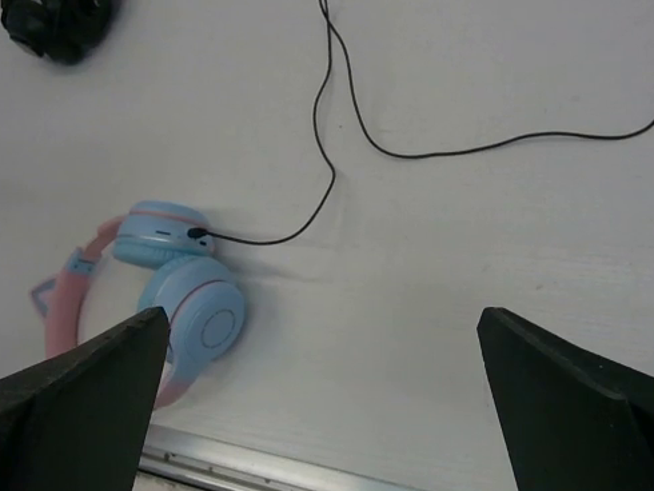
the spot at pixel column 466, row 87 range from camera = 43.1 centimeters.
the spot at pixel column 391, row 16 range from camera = 48.0 centimeters.
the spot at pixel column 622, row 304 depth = 34.4 centimeters.
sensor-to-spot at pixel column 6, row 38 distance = 69.8 centimeters.
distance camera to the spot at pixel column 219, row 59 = 54.3 centimeters.
